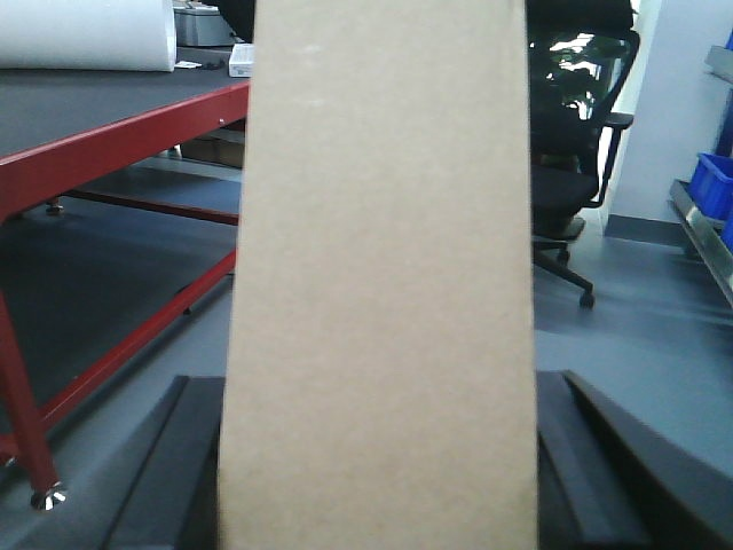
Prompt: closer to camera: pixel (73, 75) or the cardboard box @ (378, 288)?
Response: The cardboard box @ (378, 288) is the nearer one.

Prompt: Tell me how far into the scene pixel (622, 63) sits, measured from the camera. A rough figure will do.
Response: Roughly 7 ft.

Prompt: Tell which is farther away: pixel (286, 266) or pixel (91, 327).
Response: That would be pixel (91, 327).

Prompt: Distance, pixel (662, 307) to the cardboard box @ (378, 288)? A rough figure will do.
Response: Estimated: 8 ft.

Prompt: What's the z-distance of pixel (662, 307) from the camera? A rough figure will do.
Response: Roughly 7 ft from the viewpoint.

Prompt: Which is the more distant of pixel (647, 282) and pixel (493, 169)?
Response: Pixel (647, 282) sits farther back.

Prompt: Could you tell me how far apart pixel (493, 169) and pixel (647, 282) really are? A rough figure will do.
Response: Looks like 8 ft.

